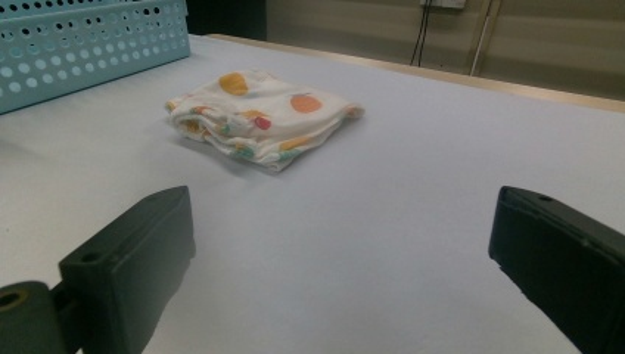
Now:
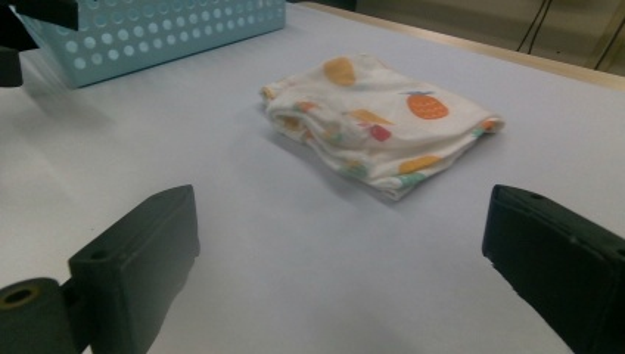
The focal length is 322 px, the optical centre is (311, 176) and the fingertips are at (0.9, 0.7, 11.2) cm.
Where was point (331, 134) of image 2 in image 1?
[221, 126]
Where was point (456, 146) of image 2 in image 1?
[324, 128]
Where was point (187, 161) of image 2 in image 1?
[101, 168]
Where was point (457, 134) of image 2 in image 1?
[325, 119]
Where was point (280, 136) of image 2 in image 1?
[185, 139]
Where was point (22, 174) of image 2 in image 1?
out of view
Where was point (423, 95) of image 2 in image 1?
[303, 95]
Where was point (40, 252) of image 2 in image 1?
out of view
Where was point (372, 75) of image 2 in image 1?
[262, 85]
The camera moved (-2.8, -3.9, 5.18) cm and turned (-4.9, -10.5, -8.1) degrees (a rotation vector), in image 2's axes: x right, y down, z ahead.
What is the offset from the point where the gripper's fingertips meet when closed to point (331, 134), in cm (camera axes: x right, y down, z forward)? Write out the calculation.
In image 1: (221, 126)
Lens distortion: small
Corrected for the turn = (221, 126) rotated by (4.9, 10.5, 8.1) degrees = (291, 91)
Shift in y = 91 - 134 = -43 px
Pixels from centre = 91 - 176 = -85 px
Depth = (focal length · move down - pixels from centre · move ahead) / shift = (322 · (-3.9) - (-85) · 5.18) / (-43) = (-1255.8 - (-440.3)) / (-43) = -815.5 / (-43) = 19.0 cm
Right of the camera = (x - centre x) · depth / focal length = (331 - 311) · 19.0 / 322 = 1.2 cm
Down from the camera = (y - centre y) · depth / focal length = (134 - 176) · 19.0 / 322 = -2.5 cm
Offset = (right, down, depth) - fingertips = (1.2, -2.5, 19.0) - (0.9, 0.7, 11.2) = (0.3, -3.2, 7.8) cm
Between the fingers? no
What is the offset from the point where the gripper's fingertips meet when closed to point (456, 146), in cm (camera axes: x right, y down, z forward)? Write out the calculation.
In image 1: (324, 128)
Lens distortion: small
Corrected for the turn = (324, 128) rotated by (4.9, 10.5, 8.1) degrees = (394, 104)
Shift in x = 394 - 456 = -62 px
Pixels from centre = 394 - 311 = 83 px
Depth = (focal length · move right - pixels from centre · move ahead) / shift = (322 · (-2.8) - 83 · 5.18) / (-62) = (-901.6 - 429.94) / (-62) = -1331.54 / (-62) = 21.5 cm
Right of the camera = (x - centre x) · depth / focal length = (456 - 311) · 21.5 / 322 = 9.7 cm
Down from the camera = (y - centre y) · depth / focal length = (146 - 176) · 21.5 / 322 = -2.0 cm
Offset = (right, down, depth) - fingertips = (9.7, -2.0, 21.5) - (0.9, 0.7, 11.2) = (8.8, -2.7, 10.3) cm
Between the fingers? no
